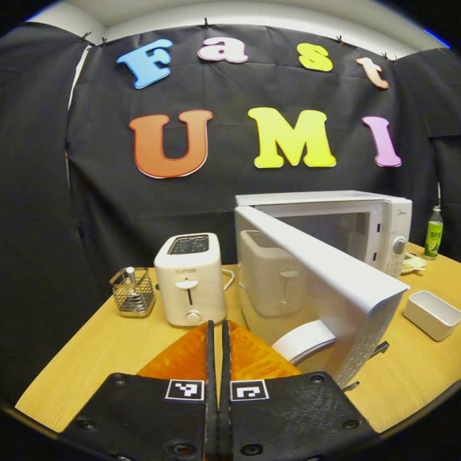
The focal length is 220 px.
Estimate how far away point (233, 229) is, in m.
0.76
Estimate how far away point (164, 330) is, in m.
0.37
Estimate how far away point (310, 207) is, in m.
0.36
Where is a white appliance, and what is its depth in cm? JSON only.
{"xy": [189, 255], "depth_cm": 37.2}
